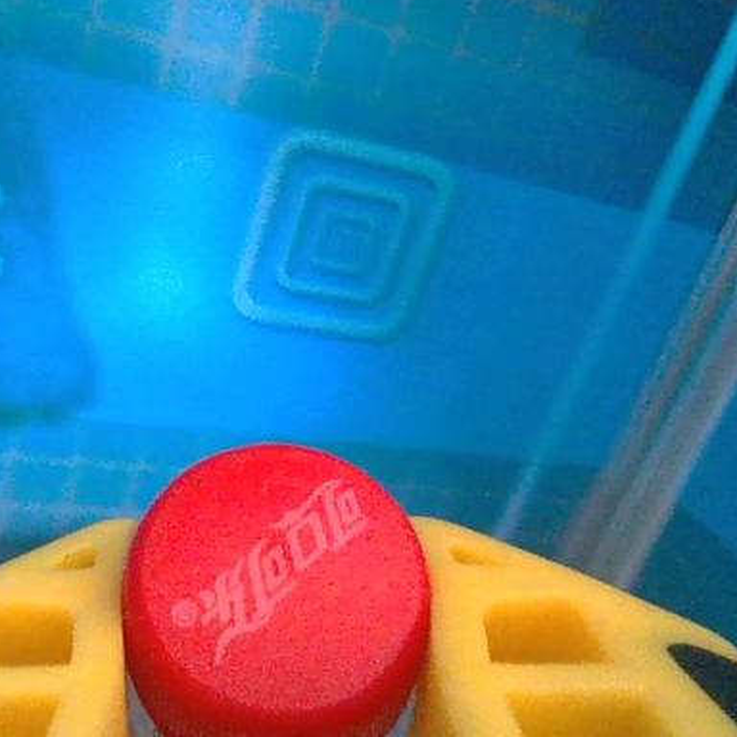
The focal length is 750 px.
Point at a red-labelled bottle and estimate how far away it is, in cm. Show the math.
Pixel: (275, 594)
Edge pixels: (123, 591), (428, 591)
Size in the image = 428 - 123 = 305 px
Physical size ≈ 3.1 cm
Distance = focal length · physical size / size in the image = 750 · 3.1 / 305 = 7.6 cm
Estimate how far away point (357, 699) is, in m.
0.068
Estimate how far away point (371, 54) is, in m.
0.391
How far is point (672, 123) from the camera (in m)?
0.454
